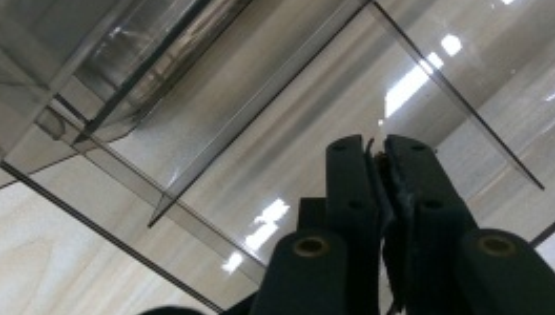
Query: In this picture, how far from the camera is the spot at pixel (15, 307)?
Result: Roughly 18.6 cm
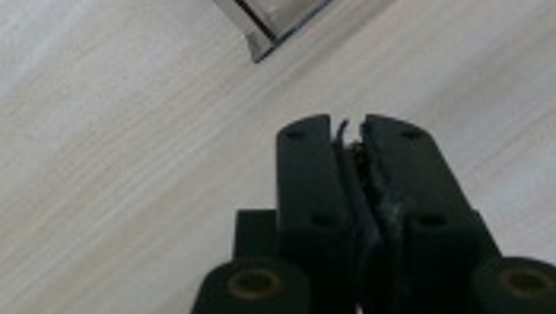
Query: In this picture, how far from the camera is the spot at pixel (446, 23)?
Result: Roughly 19.8 cm
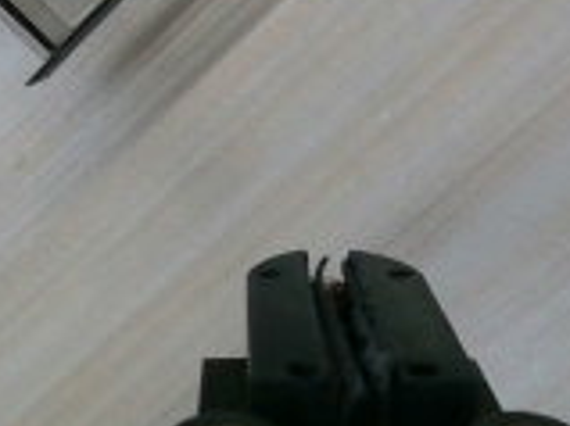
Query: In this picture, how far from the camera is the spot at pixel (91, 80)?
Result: Roughly 16.7 cm
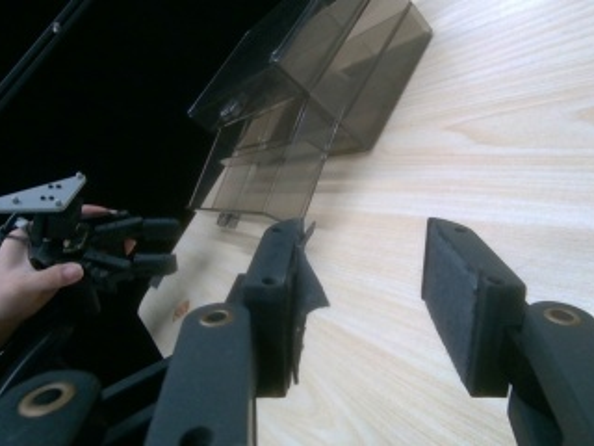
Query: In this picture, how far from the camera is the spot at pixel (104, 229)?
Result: Roughly 43.2 cm
